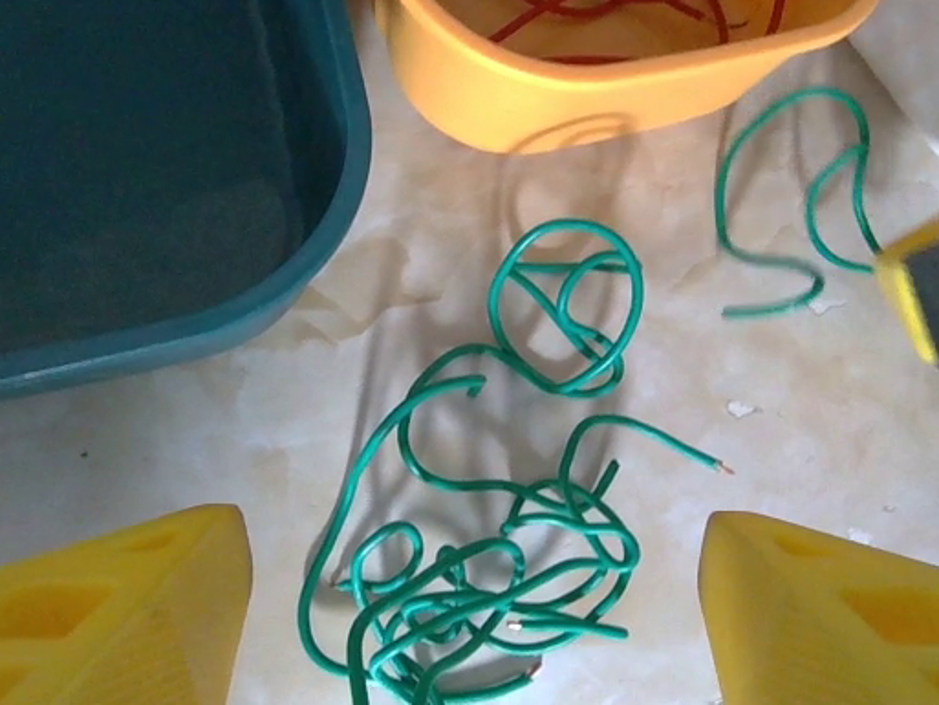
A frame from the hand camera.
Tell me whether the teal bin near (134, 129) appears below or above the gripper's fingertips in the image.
above
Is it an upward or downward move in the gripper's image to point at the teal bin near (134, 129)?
up
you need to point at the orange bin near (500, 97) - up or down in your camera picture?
up
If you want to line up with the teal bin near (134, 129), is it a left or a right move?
left
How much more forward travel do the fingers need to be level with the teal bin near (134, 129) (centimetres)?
14.7 centimeters
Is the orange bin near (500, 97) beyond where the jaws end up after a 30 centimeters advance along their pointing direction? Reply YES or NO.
NO
